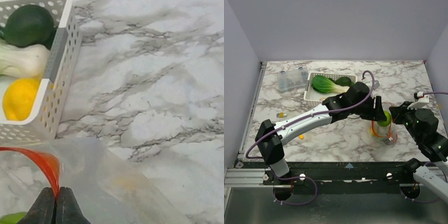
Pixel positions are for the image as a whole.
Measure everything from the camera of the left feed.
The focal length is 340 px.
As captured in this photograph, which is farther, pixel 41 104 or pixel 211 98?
pixel 211 98

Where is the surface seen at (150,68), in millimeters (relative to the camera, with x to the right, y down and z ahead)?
(51, -59, 485)

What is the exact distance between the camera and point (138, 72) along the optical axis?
0.49m

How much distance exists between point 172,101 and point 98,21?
19.5cm

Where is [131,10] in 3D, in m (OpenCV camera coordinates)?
(0.028, -0.157, 0.549)

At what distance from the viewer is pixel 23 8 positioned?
1.628 ft

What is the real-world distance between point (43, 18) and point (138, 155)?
235 millimetres

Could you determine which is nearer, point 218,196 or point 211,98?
point 218,196

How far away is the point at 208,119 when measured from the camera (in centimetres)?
42.6

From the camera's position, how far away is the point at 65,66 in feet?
1.55

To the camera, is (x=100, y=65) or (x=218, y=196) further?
(x=100, y=65)

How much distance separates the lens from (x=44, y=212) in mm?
106

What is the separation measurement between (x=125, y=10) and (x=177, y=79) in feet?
0.53

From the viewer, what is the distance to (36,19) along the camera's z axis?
0.48 m

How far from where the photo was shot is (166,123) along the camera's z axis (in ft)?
1.43

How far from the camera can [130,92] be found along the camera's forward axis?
0.47 meters

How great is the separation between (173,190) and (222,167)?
0.06 metres

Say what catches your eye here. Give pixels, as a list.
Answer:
- zip-top bag (130, 192)
